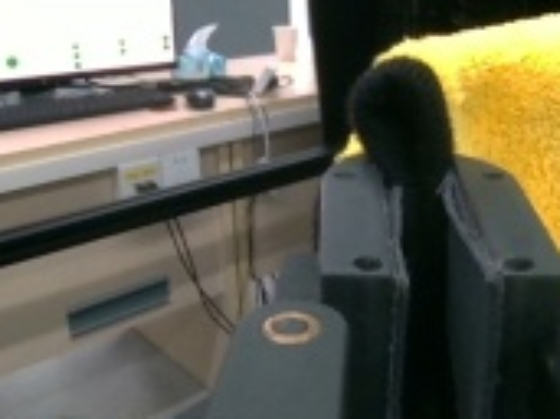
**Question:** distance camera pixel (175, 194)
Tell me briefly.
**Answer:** Close to 106 cm.

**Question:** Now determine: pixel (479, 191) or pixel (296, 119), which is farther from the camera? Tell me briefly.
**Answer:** That would be pixel (296, 119).

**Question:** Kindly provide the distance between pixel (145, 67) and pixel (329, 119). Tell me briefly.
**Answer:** Best guess: 56 cm.

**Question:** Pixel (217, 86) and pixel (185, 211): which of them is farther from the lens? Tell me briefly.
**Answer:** Pixel (217, 86), it's more distant.

